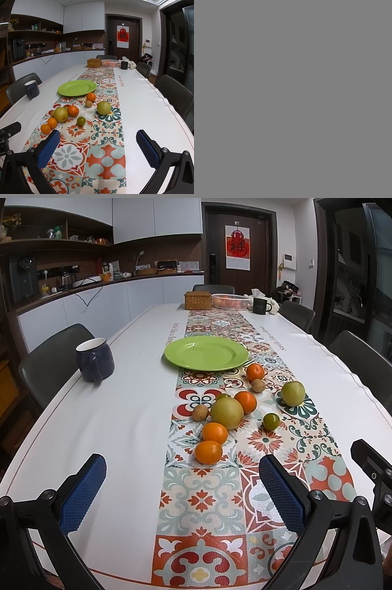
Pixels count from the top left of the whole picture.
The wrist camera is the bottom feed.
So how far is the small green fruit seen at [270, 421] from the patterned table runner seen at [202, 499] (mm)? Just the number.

156

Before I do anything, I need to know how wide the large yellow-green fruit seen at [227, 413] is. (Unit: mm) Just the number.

49

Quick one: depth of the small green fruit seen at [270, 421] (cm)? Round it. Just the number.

26

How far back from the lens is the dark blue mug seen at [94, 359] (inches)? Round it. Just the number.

14

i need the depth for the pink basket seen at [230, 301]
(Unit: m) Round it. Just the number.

0.97

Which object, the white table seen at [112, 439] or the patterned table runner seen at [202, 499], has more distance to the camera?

white table

